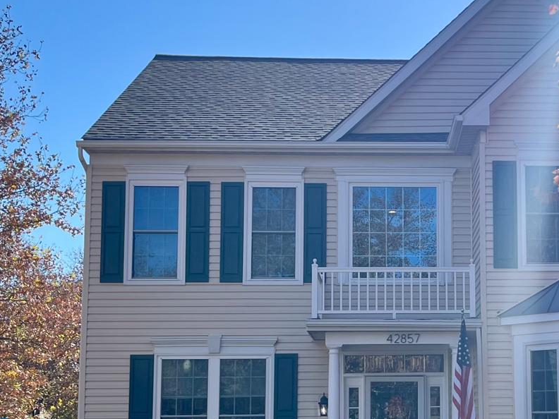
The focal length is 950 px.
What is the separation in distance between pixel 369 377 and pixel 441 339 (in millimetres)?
1754

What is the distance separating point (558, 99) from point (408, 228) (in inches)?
136

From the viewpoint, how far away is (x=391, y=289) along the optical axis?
613 inches

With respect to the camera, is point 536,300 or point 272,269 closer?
point 536,300

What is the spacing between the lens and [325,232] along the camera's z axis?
16.9 meters

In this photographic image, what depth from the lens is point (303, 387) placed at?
16.4 m

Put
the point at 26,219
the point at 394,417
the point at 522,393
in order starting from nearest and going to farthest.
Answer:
the point at 522,393
the point at 394,417
the point at 26,219

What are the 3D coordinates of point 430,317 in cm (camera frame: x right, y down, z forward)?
(242, 173, 1515)

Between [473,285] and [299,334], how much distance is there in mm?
3258

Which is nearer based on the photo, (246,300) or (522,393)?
(522,393)

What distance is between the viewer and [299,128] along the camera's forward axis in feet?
57.9

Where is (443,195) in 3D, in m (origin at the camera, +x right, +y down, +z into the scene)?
(2.86, -0.25, 16.61)

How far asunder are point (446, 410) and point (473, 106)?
5.20m

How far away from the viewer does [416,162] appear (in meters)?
16.7

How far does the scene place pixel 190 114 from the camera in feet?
60.0

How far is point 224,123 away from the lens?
1785 cm

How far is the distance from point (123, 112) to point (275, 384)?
19.1ft

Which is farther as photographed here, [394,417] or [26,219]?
[26,219]

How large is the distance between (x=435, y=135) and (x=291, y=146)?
2502 mm

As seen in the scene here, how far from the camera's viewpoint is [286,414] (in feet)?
53.6

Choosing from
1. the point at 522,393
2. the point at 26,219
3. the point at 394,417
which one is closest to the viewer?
the point at 522,393

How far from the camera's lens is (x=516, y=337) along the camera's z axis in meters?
14.0

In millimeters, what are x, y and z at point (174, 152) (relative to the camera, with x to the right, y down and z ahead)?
(-1758, -968, 17321)
